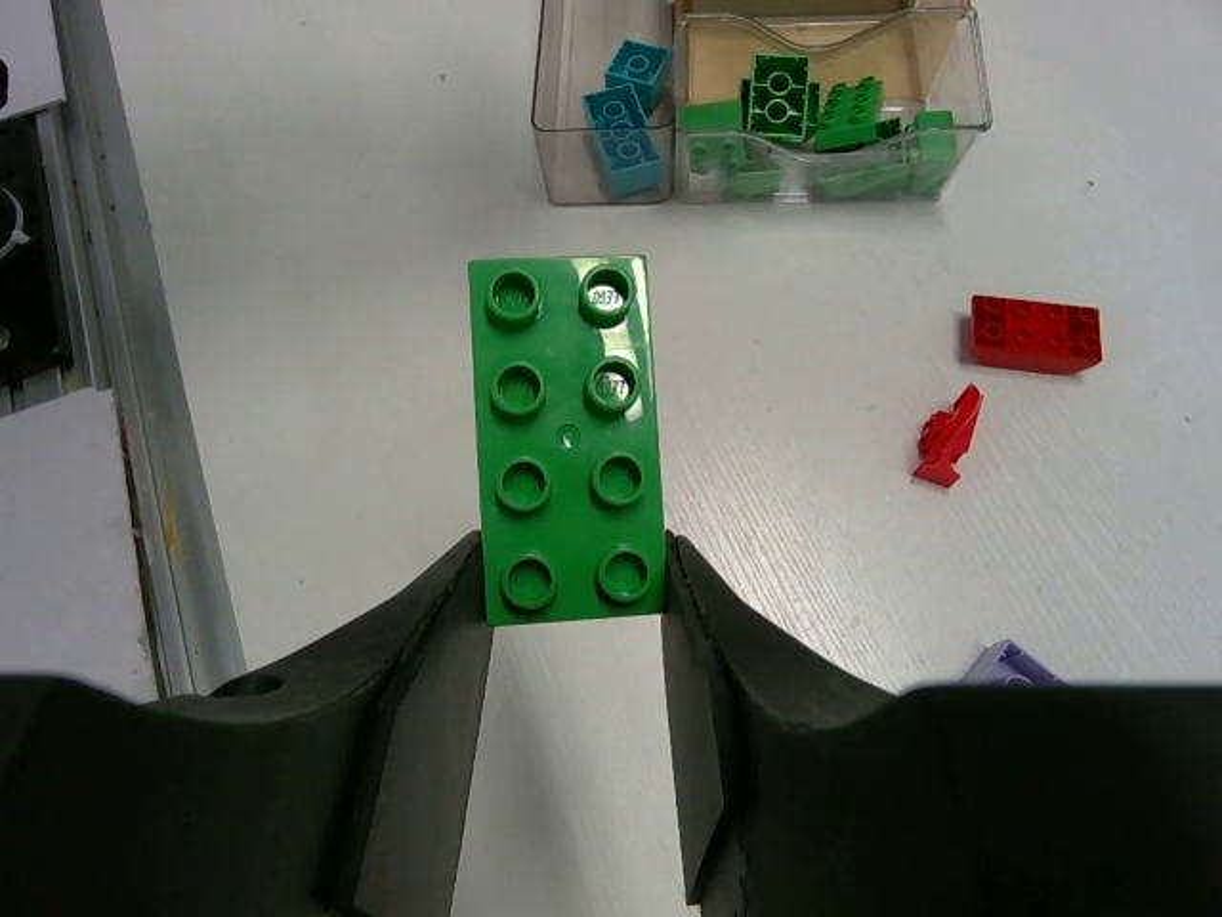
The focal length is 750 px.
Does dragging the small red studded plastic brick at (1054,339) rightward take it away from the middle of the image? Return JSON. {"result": "yes"}
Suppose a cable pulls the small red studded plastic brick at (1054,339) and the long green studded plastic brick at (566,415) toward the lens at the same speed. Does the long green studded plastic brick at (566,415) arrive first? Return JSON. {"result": "yes"}
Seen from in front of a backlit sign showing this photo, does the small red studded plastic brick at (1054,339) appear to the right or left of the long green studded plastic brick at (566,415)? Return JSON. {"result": "right"}
